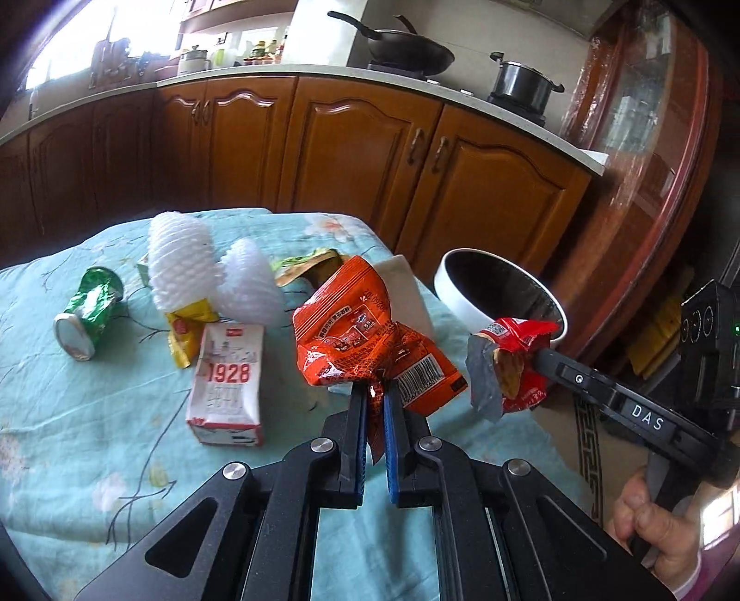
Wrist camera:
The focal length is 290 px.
3D distance between the point at [330, 194] and the point at [544, 253]: 682 mm
3D distance between the point at [377, 432] and the point at [212, 450]: 135 mm
the point at [238, 157] z-depth: 846 mm
